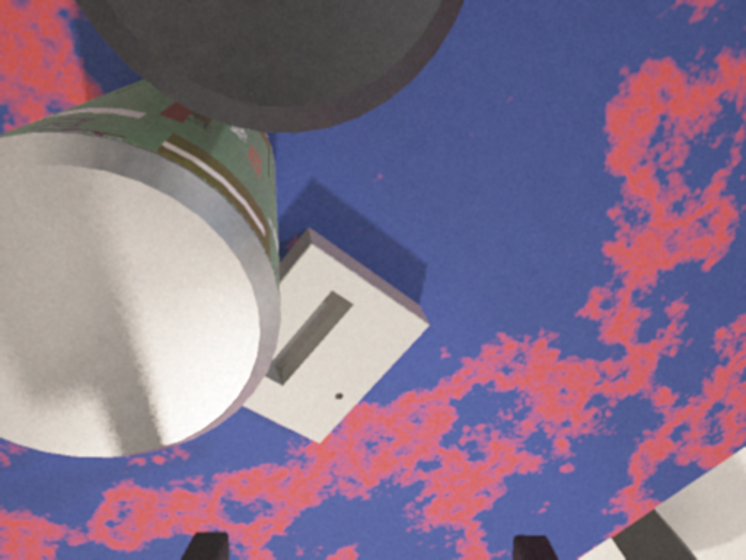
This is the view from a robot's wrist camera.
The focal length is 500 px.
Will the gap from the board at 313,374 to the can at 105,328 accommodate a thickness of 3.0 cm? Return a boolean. false
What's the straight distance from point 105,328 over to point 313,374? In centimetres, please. 14.4 cm
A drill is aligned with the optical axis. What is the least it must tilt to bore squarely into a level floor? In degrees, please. 28°
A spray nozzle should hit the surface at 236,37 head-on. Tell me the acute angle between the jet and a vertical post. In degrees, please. 0°
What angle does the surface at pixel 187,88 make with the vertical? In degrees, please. 46°
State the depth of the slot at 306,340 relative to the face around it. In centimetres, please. 1.3 cm
